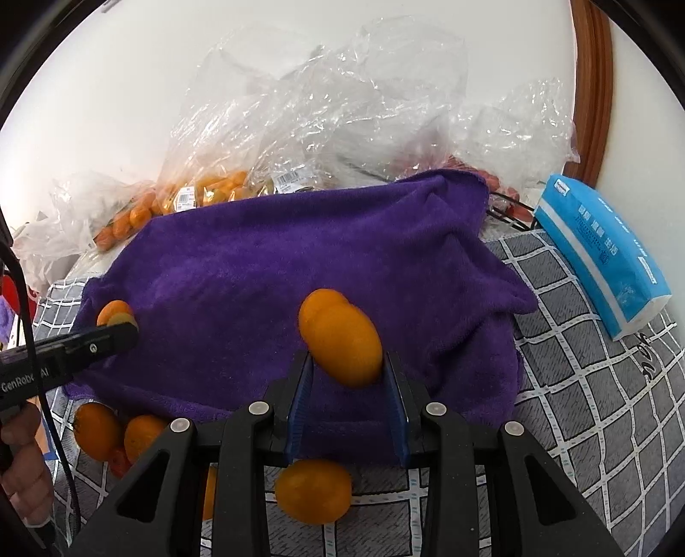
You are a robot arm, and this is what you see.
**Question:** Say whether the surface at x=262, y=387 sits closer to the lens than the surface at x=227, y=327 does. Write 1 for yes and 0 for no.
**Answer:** 1

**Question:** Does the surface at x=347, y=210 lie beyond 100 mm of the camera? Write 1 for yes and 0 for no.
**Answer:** 1

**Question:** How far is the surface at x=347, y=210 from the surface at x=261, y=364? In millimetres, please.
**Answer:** 157

